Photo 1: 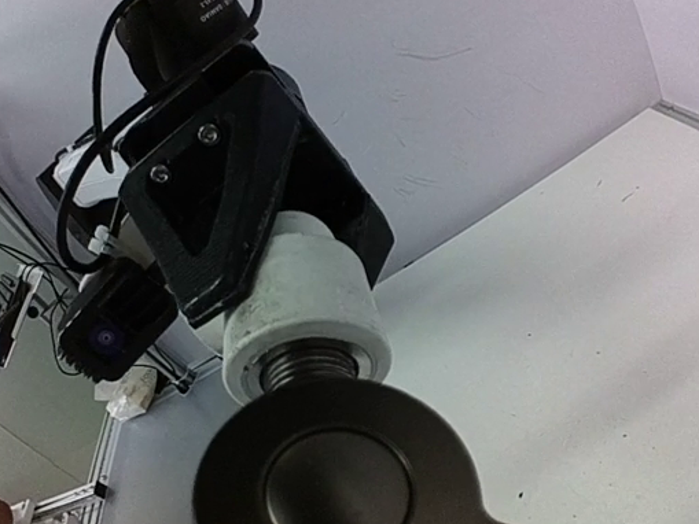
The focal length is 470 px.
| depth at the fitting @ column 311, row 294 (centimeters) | 10 |
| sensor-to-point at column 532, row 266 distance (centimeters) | 63 |
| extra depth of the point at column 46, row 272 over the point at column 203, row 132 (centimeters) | 64 |
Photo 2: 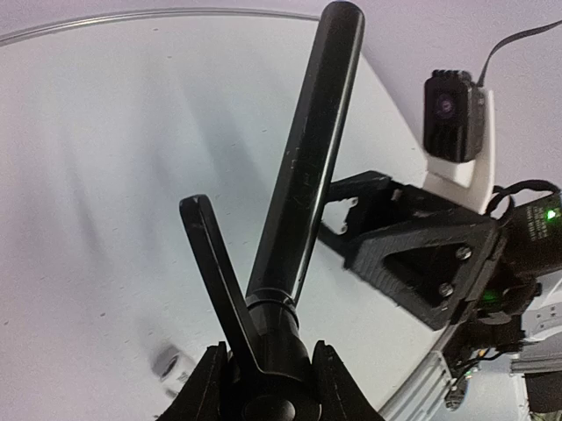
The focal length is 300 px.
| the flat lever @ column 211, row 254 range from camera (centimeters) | 7 |
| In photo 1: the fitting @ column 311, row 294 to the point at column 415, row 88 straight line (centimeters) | 63 |
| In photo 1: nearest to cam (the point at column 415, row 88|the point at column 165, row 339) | point at column 415, row 88 |
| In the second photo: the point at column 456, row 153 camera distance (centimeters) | 15 |
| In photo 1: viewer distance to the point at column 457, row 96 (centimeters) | 68 |
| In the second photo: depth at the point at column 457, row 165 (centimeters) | 15 |
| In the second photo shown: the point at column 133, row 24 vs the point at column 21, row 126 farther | point at column 133, row 24 |
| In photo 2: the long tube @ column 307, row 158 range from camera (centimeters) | 14 |
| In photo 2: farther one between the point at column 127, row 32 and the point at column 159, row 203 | point at column 127, row 32 |
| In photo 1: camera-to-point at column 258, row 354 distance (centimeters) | 9 |
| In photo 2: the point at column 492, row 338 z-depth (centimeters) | 40 |
